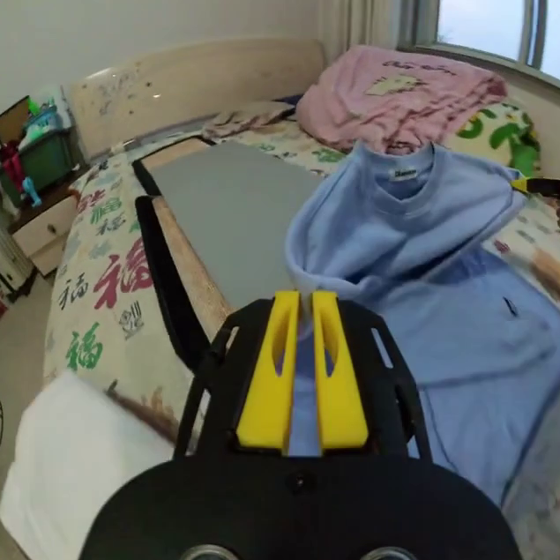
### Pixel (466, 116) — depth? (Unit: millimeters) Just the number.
672

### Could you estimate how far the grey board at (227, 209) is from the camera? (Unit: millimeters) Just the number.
672

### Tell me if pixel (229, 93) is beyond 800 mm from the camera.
Yes

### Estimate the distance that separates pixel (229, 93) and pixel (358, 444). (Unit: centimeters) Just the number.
211.9

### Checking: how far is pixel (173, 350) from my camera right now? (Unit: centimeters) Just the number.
37.8

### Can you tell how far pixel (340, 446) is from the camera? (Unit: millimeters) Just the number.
57

